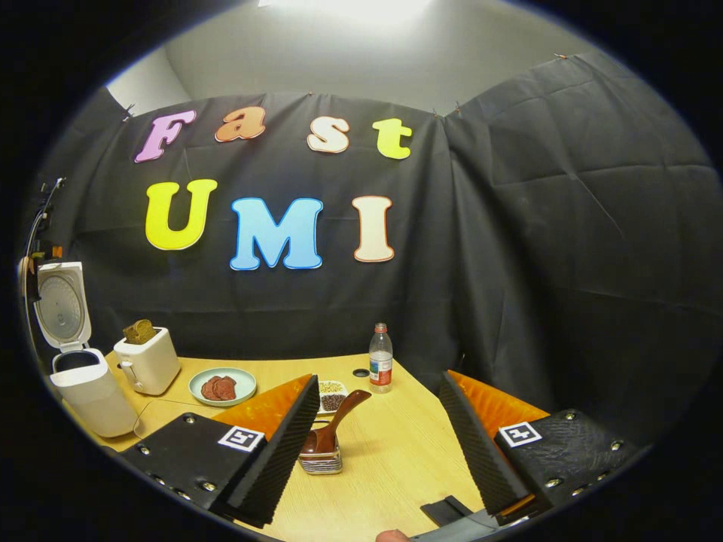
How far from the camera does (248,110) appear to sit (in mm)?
797

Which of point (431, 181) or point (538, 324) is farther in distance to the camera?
point (431, 181)

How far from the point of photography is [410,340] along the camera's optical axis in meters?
0.96

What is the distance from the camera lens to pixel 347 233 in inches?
37.21

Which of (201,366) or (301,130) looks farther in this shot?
(301,130)

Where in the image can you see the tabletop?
[391,451]

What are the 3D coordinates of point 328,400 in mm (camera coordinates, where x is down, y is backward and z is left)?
(362, -520, 86)

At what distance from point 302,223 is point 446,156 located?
765 mm

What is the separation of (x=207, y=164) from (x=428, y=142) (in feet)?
3.36

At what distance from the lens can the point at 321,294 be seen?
0.91 metres

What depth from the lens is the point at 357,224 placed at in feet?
3.13

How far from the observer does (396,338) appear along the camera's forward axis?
3.291ft

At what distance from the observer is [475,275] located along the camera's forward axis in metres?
0.80

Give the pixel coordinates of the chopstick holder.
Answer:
(321, 458)

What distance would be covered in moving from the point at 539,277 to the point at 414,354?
23.72 inches

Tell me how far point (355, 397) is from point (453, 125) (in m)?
1.35

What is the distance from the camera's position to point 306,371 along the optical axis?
69.1 centimetres

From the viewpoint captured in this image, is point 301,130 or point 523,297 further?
point 301,130

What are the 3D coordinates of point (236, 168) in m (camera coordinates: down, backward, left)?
(-0.468, -0.810, 0.516)
